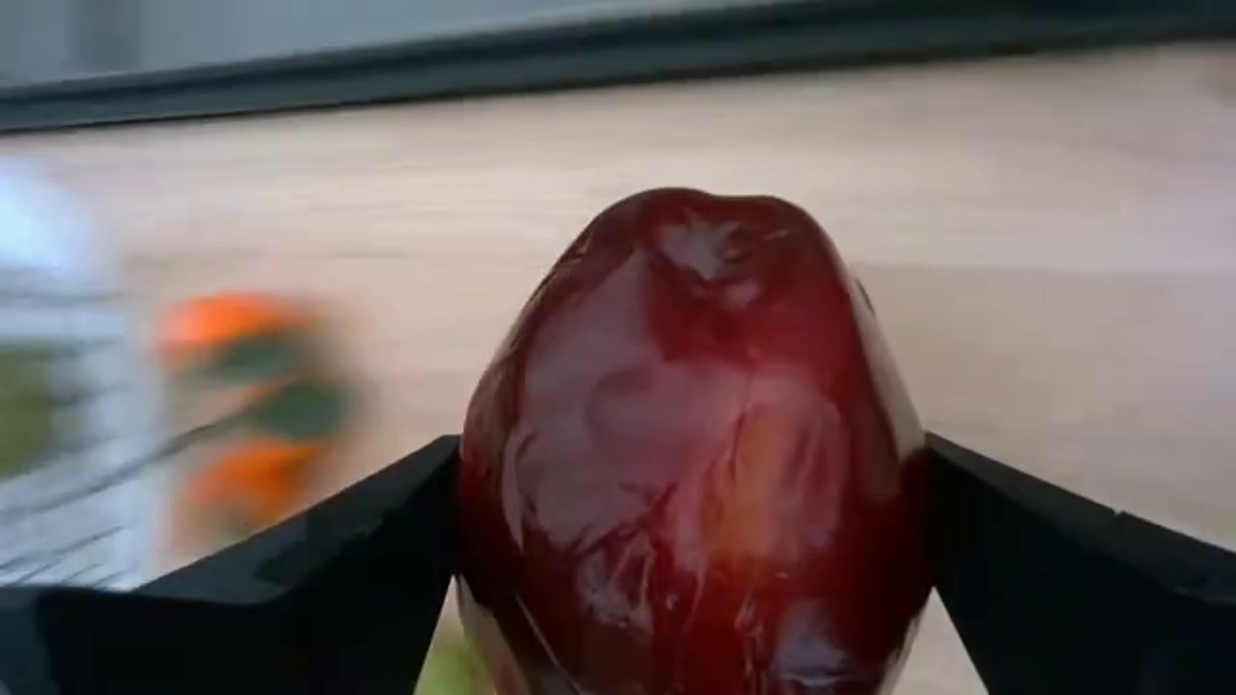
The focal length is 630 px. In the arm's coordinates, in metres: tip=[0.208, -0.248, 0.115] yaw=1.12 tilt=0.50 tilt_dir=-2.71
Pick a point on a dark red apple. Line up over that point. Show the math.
Dark red apple: at (688, 493)
Where the gripper would land: (680, 457)
Offset right in the image ~ 0.011 m
Offset up in the image ~ 0.004 m
Image right, in the arm's axes = (cos(yaw), sin(yaw)) = (cos(1.12), sin(1.12)) = (0.436, 0.900)
Image up, in the arm's axes = (-sin(yaw), cos(yaw)) = (-0.900, 0.436)
Move = offset right * image right + offset up * image up = 0.011 * (0.436, 0.900) + 0.004 * (-0.900, 0.436) = (0.001, 0.012) m
Target = tip + move = (0.208, -0.248) + (0.001, 0.012) = (0.209, -0.236) m
Length of the move = sqrt(0.001**2 + 0.012**2) = 0.012 m
Lined up before the move (within 0.02 m)? 0.012 < 0.02, so yes
